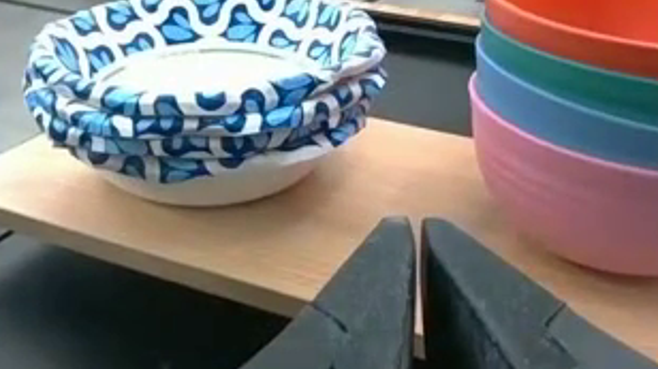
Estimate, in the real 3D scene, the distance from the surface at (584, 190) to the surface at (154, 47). 28 cm.
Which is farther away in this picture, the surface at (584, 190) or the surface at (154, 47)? The surface at (154, 47).
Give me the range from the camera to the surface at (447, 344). 9 cm.
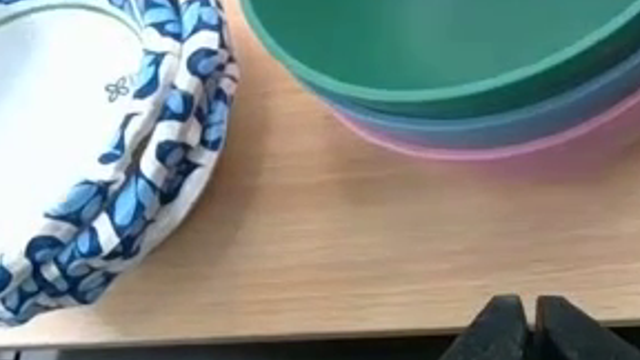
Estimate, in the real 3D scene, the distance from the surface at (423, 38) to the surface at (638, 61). 10 cm.
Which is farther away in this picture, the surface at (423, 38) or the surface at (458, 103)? The surface at (423, 38).
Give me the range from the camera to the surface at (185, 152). 29 cm.
